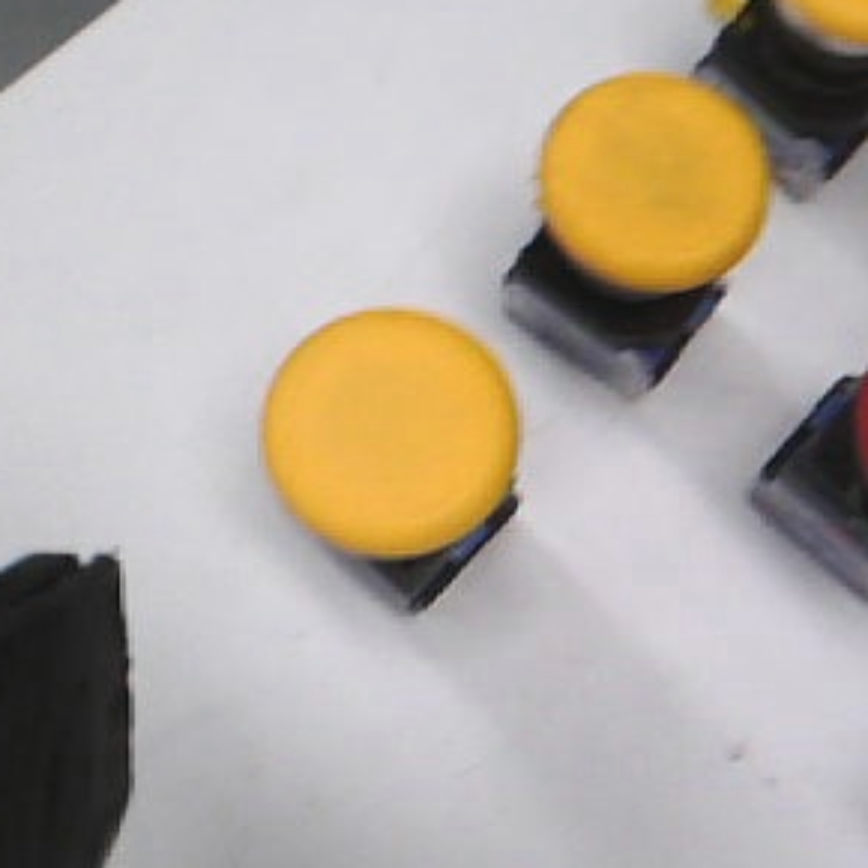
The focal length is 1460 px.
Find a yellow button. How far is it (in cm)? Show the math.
Position in the image: (387, 408)
Endpoints: (264, 434), (519, 434)
Span in the image = 519 - 264 = 255 px
Real span ≈ 3.7 cm
Distance from the camera = focal length * real span / span in the image = 1460 * 3.7 / 255 = 21.2 cm
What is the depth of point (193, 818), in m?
0.27
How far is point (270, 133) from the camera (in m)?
0.31
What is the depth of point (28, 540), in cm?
27.7
